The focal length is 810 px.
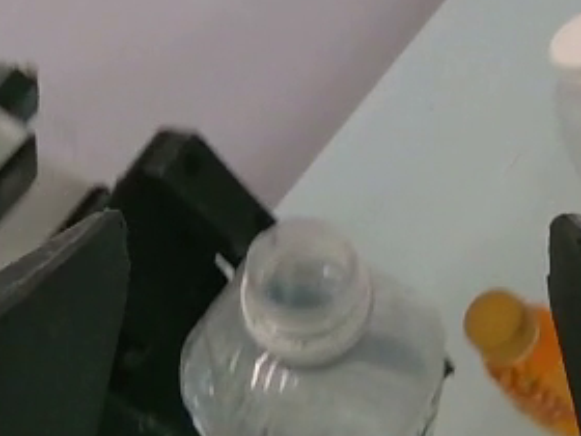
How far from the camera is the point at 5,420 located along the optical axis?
9.9cm

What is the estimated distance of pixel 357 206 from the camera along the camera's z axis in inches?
31.86

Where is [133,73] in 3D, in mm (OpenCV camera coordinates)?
(-160, -148, 832)

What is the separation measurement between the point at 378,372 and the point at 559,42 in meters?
0.268

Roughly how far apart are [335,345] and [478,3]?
0.744 meters

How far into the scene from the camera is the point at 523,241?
649 mm

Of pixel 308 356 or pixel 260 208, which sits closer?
pixel 308 356

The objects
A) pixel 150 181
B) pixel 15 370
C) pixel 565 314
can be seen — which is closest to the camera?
pixel 15 370

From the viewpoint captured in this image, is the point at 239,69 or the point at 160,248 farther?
the point at 239,69

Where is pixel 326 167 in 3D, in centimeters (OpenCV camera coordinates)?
(4.0, -5.6, 87.9)

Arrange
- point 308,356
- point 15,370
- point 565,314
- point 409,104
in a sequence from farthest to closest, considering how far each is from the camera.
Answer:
point 409,104 > point 308,356 > point 565,314 > point 15,370

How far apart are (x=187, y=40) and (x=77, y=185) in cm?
59.9

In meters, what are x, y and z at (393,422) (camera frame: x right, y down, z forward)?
(0.027, 0.052, 0.213)

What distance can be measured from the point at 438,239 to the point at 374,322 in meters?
0.522

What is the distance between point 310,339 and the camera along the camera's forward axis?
193mm

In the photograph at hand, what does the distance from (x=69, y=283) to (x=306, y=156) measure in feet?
2.786

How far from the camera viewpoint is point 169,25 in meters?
0.831

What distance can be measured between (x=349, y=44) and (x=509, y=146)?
0.953ft

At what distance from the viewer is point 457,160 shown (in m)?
0.752

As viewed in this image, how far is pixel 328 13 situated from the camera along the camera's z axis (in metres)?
0.911

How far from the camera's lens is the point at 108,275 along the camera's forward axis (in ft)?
0.454

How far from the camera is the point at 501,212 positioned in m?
0.682

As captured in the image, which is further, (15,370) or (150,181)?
(150,181)
